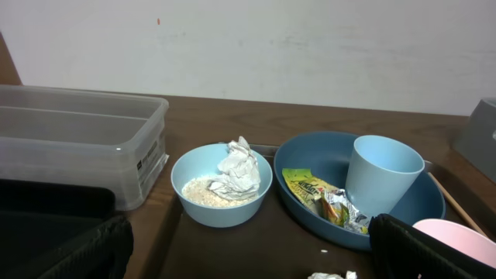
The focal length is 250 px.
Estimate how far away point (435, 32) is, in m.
0.53
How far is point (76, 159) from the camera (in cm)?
25.6
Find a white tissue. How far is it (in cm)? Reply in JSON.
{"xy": [235, 185], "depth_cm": 30.1}
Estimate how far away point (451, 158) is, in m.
0.45
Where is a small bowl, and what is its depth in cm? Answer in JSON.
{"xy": [197, 163], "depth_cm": 33.9}
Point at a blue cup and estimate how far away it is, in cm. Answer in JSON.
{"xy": [381, 171], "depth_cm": 25.5}
